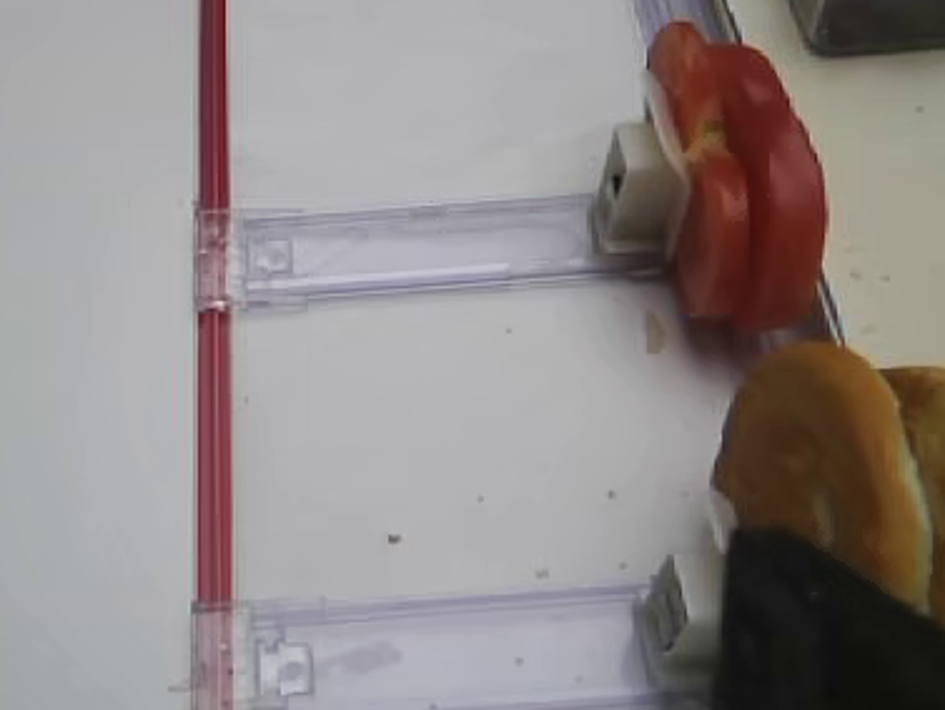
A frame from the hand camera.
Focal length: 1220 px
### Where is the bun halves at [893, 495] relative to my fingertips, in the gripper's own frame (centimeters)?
right 11.5, down 5.2, forward 12.0

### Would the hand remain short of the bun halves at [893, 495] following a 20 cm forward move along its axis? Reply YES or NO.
NO.

